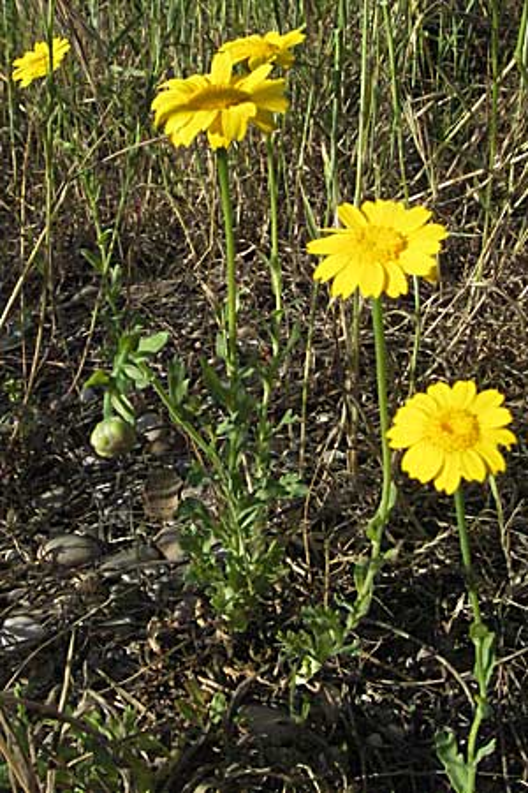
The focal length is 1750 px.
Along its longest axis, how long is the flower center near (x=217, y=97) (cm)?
2.5 centimeters

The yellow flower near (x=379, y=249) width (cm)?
5.3 centimeters

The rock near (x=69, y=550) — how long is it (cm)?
3.1 centimeters

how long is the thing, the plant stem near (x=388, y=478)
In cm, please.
13.8 centimeters

